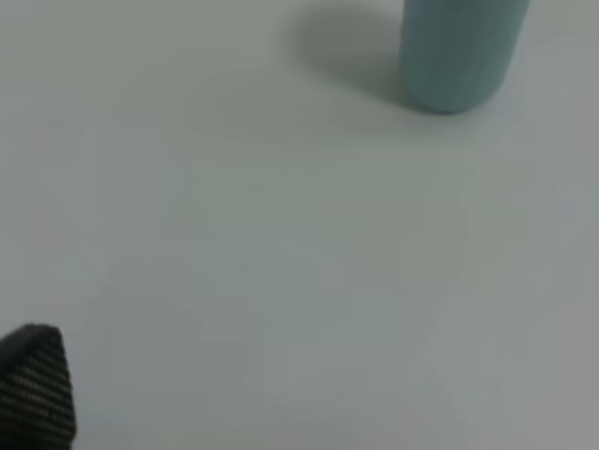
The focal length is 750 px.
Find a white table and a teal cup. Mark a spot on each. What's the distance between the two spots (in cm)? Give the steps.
White table: at (171, 211), depth: about 38.1 cm
Teal cup: at (467, 14), depth: about 36.6 cm
Difference across the image: about 17.6 cm
Depth difference = 38.1 - 36.6 = 1.5 cm
Total distance = sqrt(difference across the image^2 + depth difference^2) = sqrt(17.6^2 + 1.5^2) = 17.7 cm
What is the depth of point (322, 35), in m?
0.468
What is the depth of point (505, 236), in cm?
37.2
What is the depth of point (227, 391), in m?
0.320
